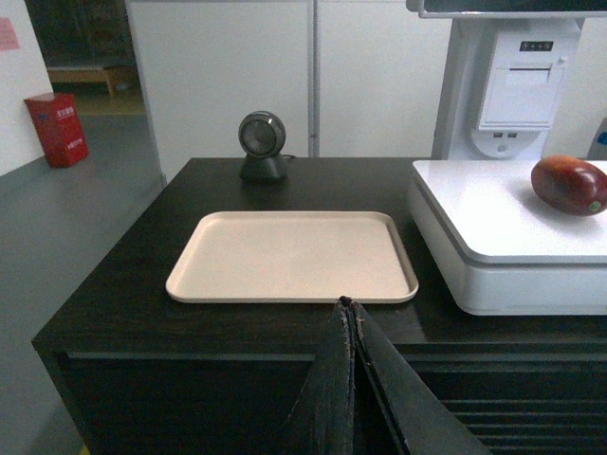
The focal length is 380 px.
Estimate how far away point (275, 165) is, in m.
0.754
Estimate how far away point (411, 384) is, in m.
0.071
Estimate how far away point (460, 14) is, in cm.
52.3
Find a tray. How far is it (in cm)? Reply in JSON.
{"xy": [241, 256], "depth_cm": 52.3}
